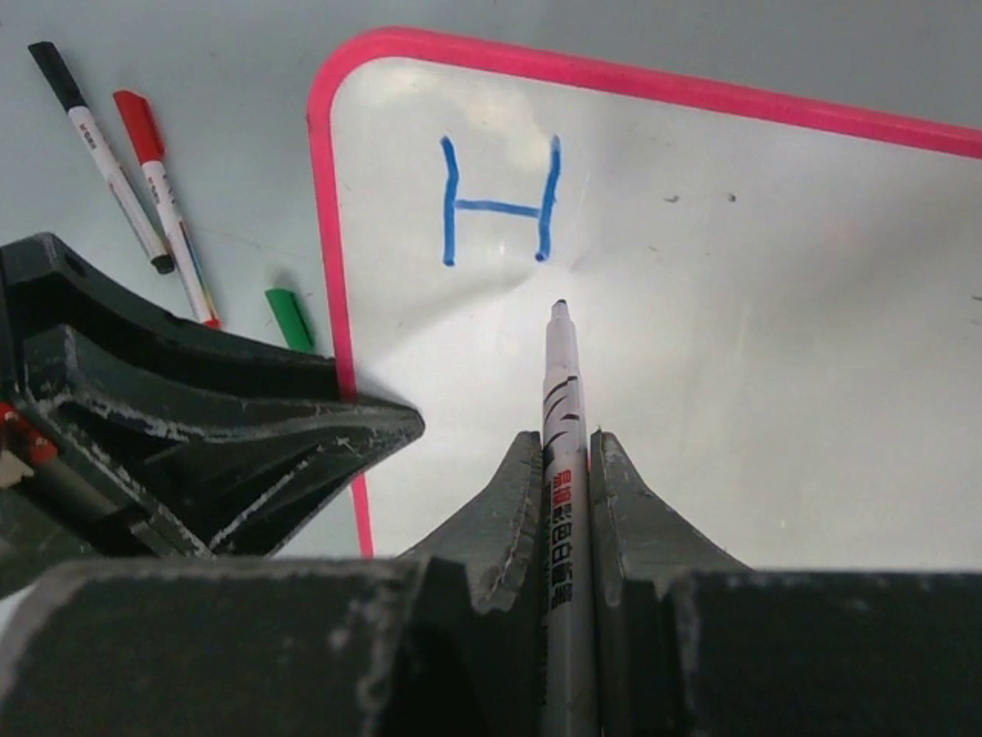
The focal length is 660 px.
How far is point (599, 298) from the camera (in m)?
0.207
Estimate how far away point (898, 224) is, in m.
0.185
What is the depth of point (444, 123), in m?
0.169
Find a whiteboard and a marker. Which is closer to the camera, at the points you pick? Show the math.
Whiteboard: pixel (895, 300), depth ≈ 20.3 cm
Marker: pixel (45, 52), depth ≈ 35.4 cm
Compare the depths: 20.3 < 35.4
Closer: whiteboard
